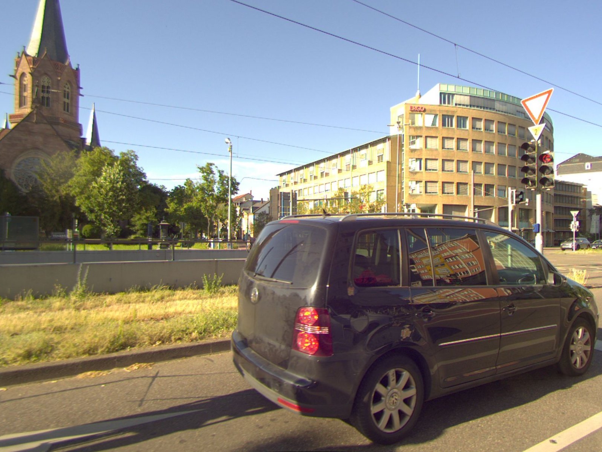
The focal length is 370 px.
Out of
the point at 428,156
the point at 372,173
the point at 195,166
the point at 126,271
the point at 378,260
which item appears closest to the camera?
the point at 378,260

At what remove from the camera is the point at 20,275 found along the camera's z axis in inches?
296

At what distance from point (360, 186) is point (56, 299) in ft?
209

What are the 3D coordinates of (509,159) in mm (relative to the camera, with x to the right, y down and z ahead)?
(36534, -11162, 63759)

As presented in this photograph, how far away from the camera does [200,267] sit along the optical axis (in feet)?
30.1

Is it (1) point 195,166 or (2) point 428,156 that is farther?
(2) point 428,156

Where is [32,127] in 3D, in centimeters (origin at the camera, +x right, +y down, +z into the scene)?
(-5286, -1870, 7512)

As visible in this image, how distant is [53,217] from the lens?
57361mm

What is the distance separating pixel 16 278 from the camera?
7.47 metres

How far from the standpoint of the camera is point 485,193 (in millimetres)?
61417

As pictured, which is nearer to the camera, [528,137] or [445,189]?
[528,137]

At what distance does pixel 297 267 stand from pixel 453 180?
206 feet

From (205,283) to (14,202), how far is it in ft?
206

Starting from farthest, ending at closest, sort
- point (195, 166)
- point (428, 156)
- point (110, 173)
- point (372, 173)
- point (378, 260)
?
point (372, 173)
point (428, 156)
point (195, 166)
point (110, 173)
point (378, 260)

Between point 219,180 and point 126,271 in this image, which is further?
point 219,180

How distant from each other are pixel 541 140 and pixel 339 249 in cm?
841

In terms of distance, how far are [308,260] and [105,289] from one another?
23.8 feet

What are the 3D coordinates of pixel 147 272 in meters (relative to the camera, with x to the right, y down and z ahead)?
(-3.50, 1.02, 8.62)

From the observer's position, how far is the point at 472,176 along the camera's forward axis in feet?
199

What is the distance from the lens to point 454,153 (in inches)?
2355

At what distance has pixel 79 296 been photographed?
7.31 metres

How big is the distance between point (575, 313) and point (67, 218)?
2746 inches

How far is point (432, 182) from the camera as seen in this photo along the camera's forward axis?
5945 cm
